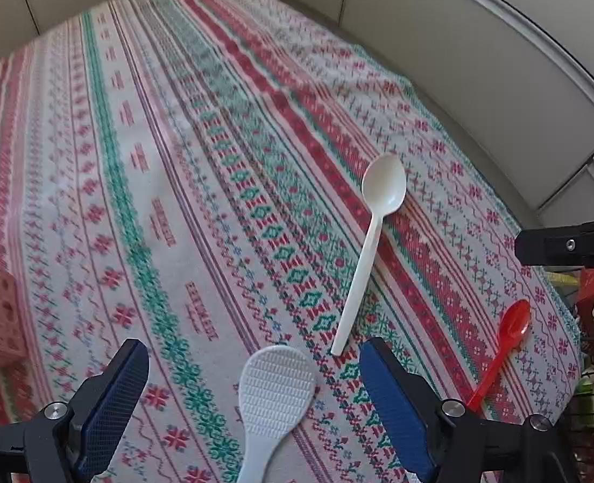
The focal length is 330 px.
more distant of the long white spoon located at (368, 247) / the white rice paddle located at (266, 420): The long white spoon
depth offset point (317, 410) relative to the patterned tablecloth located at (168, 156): -2.5 inches
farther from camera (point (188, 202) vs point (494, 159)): Point (494, 159)
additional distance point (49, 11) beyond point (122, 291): 14.7 inches
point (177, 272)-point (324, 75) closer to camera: Point (177, 272)
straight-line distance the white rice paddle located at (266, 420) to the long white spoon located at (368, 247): 5.2 inches
